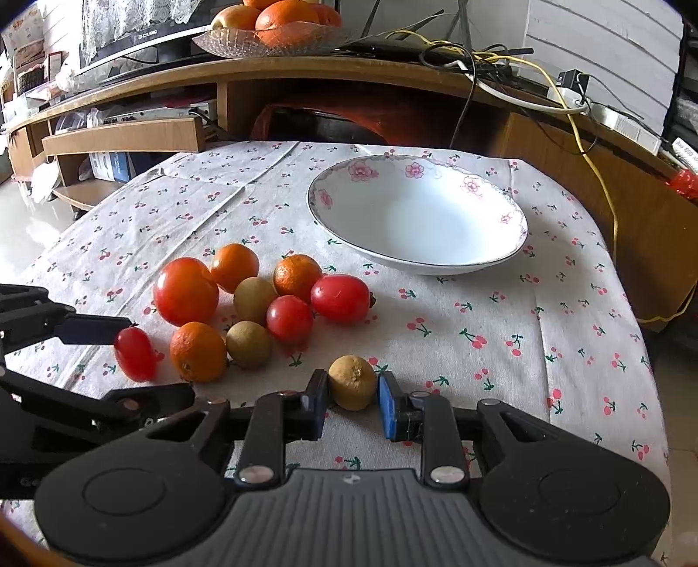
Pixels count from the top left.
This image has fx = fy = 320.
The distance from the camera to the point at column 367, row 137 is 17.4 inches.
The point at column 248, row 358 lies at roughly 6.6 inches from the camera.
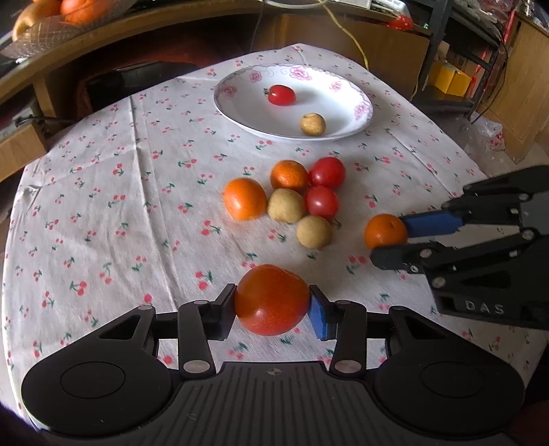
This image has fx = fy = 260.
The distance from the camera to the point at column 143, row 220 is 7.8 inches.
The point at column 429, row 255 lies at roughly 4.9 inches from the camera.
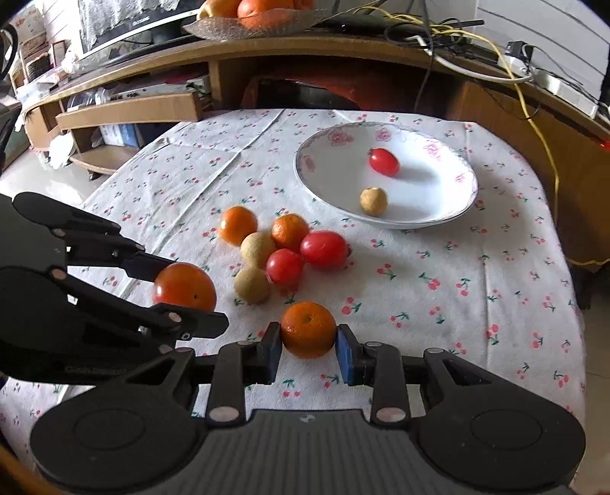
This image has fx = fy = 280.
The distance from the camera to the point at column 510, row 355 is 6.4 inches.
The point at column 486, row 353 lies at roughly 6.6 inches from the camera.
